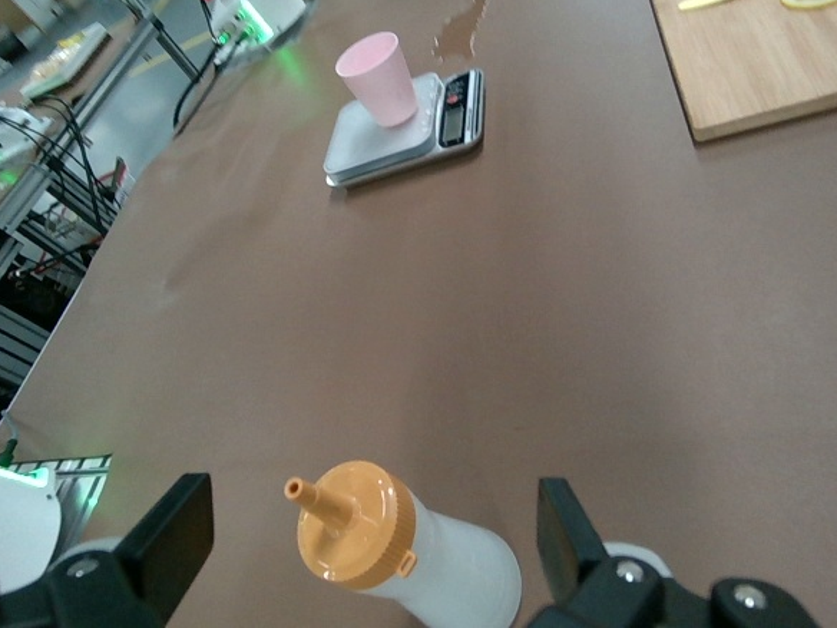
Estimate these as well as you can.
State the distance between the gripper fingertips and the bottle at x=370, y=538. A rough figure will do.
Answer:
81 mm.
